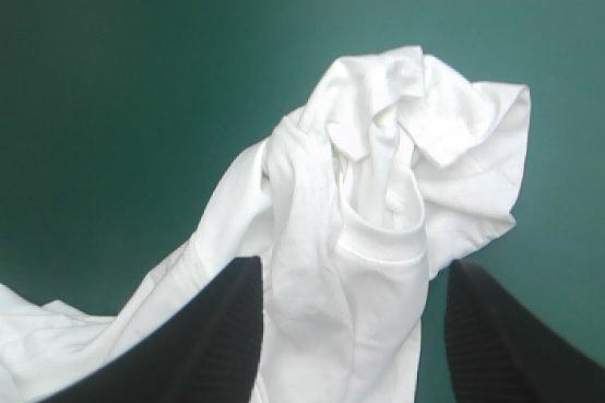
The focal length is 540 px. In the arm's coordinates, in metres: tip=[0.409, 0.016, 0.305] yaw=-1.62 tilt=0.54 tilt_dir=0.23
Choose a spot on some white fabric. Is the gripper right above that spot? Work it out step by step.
White fabric: pixel (389, 177)
Where the gripper would land: (405, 262)
Offset right in the image ≈ -0.009 m
Offset up in the image ≈ 0.051 m
Image right, in the arm's axes = (cos(yaw), sin(yaw)) = (cos(-1.62), sin(-1.62)) = (-0.049, -0.999)
Image up, in the arm's axes = (-sin(yaw), cos(yaw)) = (0.999, -0.049)
Move = offset right × image right + offset up × image up = -0.009 × (-0.049, -0.999) + 0.051 × (0.999, -0.049) = (0.051, 0.006) m
Goal = tip + move = (0.409, 0.016) + (0.051, 0.006) = (0.460, 0.022) m
Length of the move = √(0.051² + 0.006²) = 0.051 m
Lined up (within 0.02 m)? 0.051 ≥ 0.02, so no
